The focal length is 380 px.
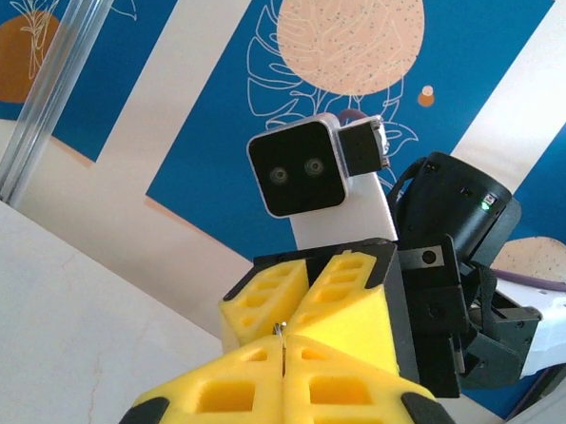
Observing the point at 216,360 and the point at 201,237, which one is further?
the point at 201,237

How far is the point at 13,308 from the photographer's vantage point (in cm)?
44.8

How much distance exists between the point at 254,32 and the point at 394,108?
0.268 m

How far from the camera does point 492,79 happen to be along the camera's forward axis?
0.607 metres

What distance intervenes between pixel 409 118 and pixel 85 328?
1.907 ft

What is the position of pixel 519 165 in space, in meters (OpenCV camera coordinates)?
(0.392, -0.076, 0.619)

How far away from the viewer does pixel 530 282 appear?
31.0 cm

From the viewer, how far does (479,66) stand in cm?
60.6

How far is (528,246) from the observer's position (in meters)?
0.635

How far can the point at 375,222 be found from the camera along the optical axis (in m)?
0.187

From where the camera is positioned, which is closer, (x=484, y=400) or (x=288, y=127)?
(x=288, y=127)

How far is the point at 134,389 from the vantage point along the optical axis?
0.442 m

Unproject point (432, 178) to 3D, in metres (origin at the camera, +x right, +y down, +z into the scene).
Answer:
(0.094, -0.021, 0.235)

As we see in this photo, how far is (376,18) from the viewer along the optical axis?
24.12 inches

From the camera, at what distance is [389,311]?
0.118 meters

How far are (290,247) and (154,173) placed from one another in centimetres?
28.1

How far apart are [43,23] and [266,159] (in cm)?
61.8

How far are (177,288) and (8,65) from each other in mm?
455

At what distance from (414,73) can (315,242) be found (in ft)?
1.718

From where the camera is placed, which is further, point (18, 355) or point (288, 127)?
point (18, 355)

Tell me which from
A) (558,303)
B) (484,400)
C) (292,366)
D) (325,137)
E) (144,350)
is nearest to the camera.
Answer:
(292,366)

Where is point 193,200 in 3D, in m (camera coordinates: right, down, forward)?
(-0.162, -0.021, 0.677)

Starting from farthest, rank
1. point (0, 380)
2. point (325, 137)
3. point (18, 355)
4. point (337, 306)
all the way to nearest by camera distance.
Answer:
point (18, 355), point (0, 380), point (325, 137), point (337, 306)
